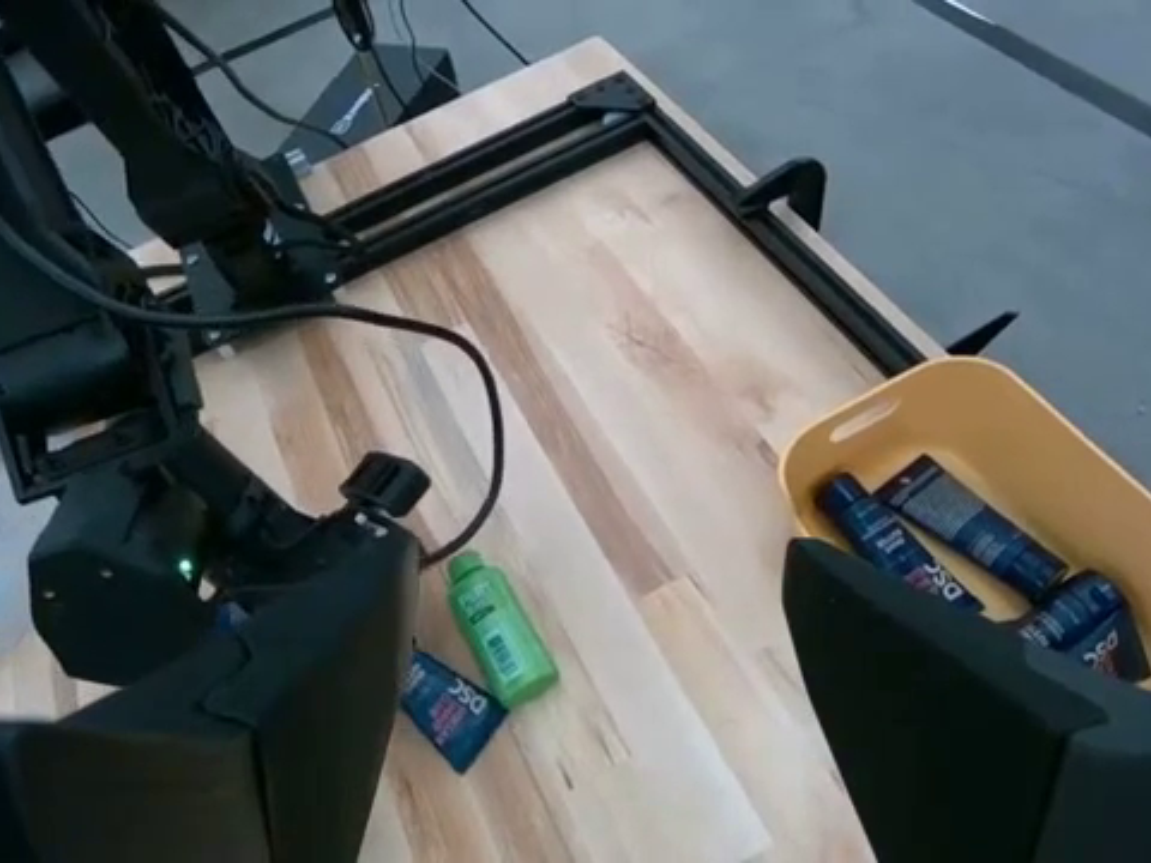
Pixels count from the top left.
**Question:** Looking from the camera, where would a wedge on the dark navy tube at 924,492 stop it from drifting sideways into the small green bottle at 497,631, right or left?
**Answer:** Left.

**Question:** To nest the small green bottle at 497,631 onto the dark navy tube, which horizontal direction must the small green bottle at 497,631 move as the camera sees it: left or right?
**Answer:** Right.

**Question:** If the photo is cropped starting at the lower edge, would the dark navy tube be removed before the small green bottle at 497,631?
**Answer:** No.

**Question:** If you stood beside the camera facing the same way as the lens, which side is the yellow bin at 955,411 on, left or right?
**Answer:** Right.

